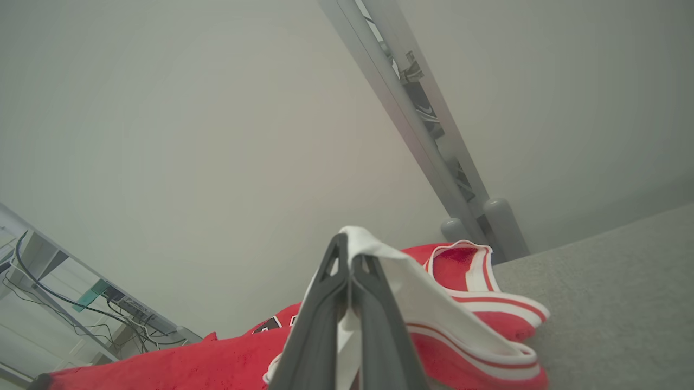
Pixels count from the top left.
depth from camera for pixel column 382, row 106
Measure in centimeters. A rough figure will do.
37 cm
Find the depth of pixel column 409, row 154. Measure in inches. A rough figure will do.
16 in
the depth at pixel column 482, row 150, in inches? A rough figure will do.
15 in
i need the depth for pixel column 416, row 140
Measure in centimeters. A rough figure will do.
39 cm
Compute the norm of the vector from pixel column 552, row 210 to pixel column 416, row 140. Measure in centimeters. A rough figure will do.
24 cm
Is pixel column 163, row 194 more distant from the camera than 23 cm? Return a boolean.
True
